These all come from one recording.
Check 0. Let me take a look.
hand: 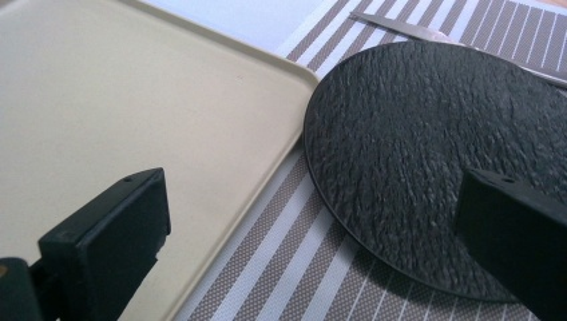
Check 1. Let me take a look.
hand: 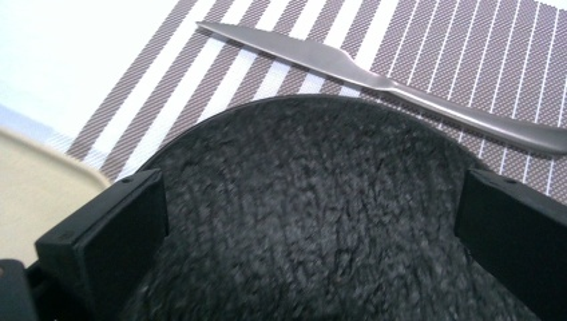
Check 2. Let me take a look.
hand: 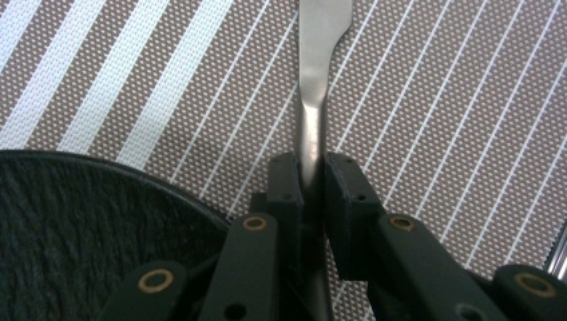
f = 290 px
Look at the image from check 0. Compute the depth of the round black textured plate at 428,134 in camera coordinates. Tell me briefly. Looks like 22.4 centimeters.
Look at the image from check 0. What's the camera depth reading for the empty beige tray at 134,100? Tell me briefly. The camera is 25.4 centimeters from the empty beige tray at 134,100.
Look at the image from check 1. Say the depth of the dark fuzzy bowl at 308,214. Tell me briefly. 14.0 centimeters or so.
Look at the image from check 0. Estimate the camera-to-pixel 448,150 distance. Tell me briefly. The depth is 21.7 centimeters.
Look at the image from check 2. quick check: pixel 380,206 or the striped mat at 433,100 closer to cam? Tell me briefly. Looks like pixel 380,206.
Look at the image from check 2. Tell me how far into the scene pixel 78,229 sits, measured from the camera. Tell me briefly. Its depth is about 9.3 centimeters.
